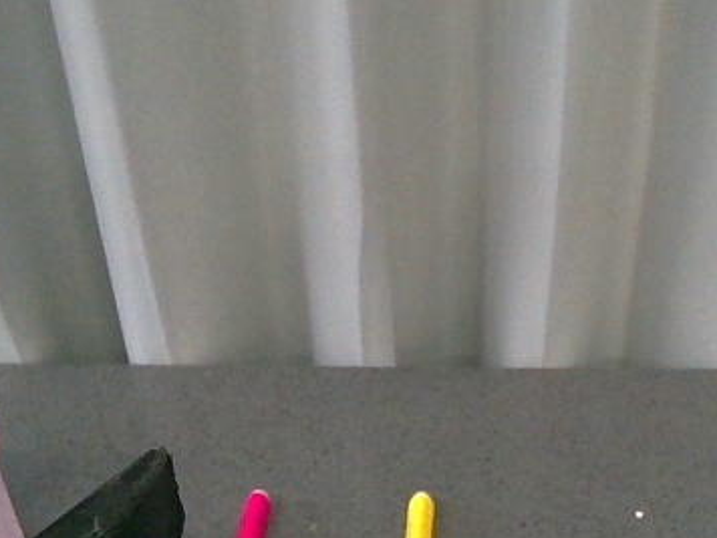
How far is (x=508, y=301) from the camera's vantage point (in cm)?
64.0

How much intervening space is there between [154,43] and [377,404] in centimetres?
30.0

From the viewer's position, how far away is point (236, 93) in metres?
0.606

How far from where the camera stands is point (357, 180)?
22.63 inches

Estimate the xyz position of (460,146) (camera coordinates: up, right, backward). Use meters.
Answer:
(0.094, 0.079, -0.615)

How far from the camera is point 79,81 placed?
54.9 cm

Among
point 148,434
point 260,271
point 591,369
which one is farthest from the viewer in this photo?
point 260,271

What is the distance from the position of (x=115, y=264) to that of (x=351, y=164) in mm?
203

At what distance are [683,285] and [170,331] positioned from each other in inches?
16.29

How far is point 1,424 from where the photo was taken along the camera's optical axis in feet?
2.015

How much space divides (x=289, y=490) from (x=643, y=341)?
33.4cm

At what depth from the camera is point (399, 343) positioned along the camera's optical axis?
26.51 inches

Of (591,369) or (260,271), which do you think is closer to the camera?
(591,369)

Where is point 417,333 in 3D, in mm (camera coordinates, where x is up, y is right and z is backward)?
(-55, 51, -682)

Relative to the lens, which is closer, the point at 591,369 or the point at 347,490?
the point at 347,490

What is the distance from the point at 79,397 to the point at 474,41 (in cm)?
40.3

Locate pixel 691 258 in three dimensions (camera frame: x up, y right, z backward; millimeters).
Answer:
(8, 263, -612)

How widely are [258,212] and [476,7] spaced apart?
23.4cm

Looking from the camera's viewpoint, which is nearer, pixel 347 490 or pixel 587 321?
pixel 347 490

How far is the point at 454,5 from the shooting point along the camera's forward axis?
56.9cm

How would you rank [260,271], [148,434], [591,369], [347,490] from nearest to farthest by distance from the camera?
[347,490], [148,434], [591,369], [260,271]

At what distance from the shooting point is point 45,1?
22.71 inches

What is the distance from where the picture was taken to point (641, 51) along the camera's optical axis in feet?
1.823
